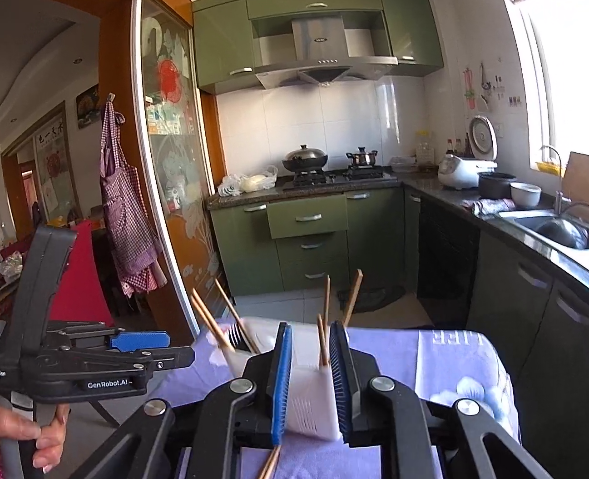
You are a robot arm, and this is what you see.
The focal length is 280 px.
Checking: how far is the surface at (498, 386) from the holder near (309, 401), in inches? Approximately 12.1 inches.
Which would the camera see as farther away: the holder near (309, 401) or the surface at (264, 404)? The holder near (309, 401) is deeper.
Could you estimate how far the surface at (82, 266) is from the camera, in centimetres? Estimated at 101.8 centimetres.
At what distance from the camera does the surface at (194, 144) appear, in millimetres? Estimated at 1696 millimetres.
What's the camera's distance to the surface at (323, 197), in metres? About 1.631 metres from the camera.
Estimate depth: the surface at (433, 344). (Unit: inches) 17.3 inches from the camera.
